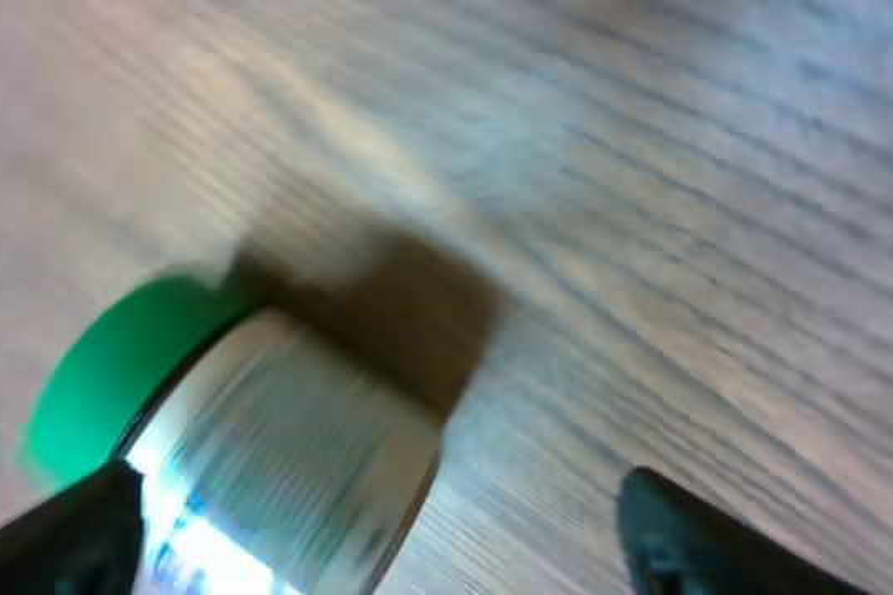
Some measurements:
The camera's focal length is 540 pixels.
From the fingertips, the nearer of the can and the green lid is the can.
